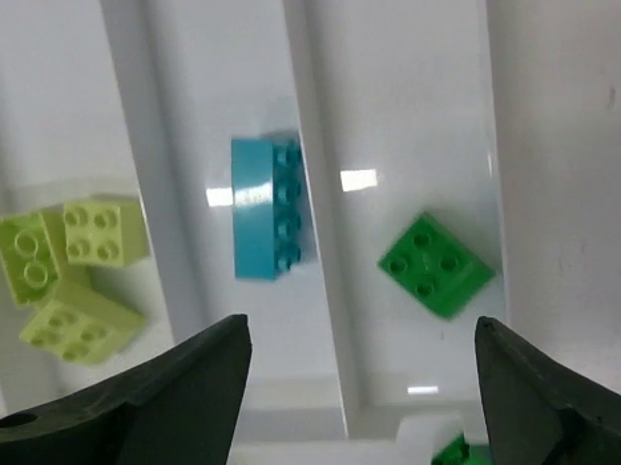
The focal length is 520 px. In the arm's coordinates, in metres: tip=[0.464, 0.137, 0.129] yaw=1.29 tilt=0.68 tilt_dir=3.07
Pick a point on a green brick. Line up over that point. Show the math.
Green brick: at (436, 265)
Spot straight below the gripper: (403, 263)
Gap right in the picture ~ 0.016 m
Gap up in the picture ~ -0.001 m
Picture right, in the arm's axes = (cos(yaw), sin(yaw)) = (cos(1.29), sin(1.29)) = (0.277, 0.961)
Picture up, in the arm's axes = (-sin(yaw), cos(yaw)) = (-0.961, 0.277)
Move = gap right * picture right + gap up * picture up = 0.016 * (0.277, 0.961) + (-0.001) * (-0.961, 0.277) = (0.005, 0.015) m
Target = tip + move = (0.464, 0.137) + (0.005, 0.015) = (0.469, 0.152) m
Length of the move = sqrt(0.005**2 + 0.015**2) = 0.016 m
Lined up before the move (within 0.02 m)? 0.016 < 0.02, so yes
